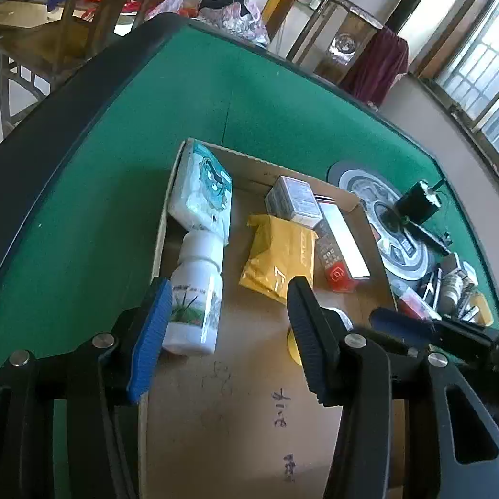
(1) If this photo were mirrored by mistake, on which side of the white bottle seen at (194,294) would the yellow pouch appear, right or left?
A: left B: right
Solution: A
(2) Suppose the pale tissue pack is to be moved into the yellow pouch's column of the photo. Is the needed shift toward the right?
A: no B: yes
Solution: B
